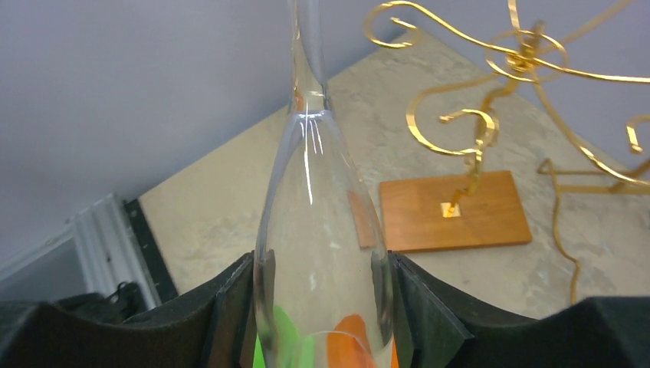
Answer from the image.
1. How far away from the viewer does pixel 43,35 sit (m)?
approx. 0.415 meters
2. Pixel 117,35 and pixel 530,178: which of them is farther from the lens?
pixel 530,178
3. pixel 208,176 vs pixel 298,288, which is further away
pixel 208,176
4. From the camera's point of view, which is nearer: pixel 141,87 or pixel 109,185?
pixel 141,87
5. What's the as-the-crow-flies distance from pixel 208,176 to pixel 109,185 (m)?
approx. 0.180 meters
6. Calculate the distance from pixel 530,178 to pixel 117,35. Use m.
approx. 0.663 meters
